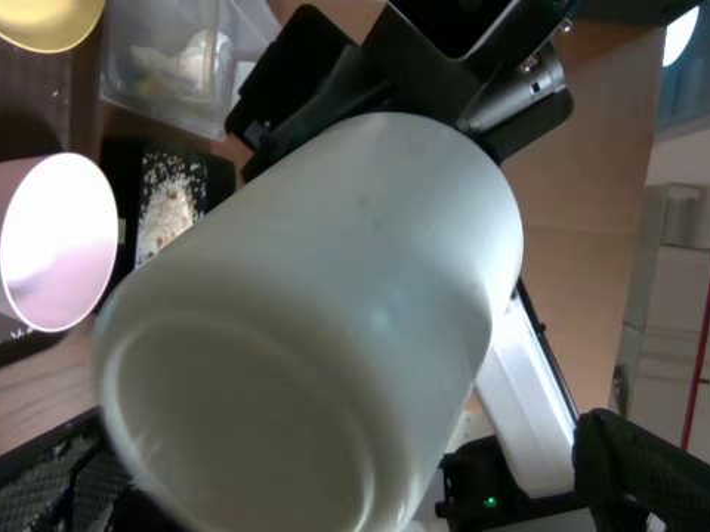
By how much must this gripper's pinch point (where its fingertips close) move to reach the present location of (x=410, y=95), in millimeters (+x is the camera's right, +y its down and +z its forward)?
(24, -98, 84)

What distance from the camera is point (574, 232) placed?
3.104 ft

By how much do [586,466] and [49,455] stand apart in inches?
3.67

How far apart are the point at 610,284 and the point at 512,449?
29.38 inches

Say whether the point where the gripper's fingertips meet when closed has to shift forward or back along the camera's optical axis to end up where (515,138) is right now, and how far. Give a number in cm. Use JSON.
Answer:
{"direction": "forward", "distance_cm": 16.5}

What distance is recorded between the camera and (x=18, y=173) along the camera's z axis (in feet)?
0.903

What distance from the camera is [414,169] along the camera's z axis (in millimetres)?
105

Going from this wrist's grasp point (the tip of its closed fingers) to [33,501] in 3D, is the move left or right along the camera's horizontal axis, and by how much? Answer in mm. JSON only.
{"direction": "left", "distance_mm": 43}

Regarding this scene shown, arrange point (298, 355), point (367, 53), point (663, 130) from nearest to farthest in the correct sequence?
point (298, 355) < point (367, 53) < point (663, 130)

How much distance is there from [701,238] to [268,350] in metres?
3.186

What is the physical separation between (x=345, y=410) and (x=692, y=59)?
2.948 meters

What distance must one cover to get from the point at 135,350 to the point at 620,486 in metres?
0.082

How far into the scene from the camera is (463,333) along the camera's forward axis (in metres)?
0.087

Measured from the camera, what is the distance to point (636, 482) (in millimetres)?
77

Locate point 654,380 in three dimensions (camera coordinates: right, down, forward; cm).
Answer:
(171.0, 65.6, 276.1)

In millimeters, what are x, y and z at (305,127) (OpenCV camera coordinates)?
(-14, -38, 133)

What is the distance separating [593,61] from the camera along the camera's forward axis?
2.938ft

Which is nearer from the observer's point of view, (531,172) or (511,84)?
(511,84)

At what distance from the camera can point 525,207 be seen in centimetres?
93.7

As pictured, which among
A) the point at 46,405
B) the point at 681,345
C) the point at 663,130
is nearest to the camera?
the point at 46,405

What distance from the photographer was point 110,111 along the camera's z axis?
42.3 cm

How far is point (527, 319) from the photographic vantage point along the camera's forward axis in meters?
0.321

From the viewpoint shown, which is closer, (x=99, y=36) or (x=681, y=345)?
(x=99, y=36)

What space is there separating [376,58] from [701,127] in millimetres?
2445

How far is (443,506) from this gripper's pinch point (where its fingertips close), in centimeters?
33.6

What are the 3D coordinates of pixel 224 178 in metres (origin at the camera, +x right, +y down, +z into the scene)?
(-0.197, -0.132, 0.717)

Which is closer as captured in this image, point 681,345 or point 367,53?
point 367,53
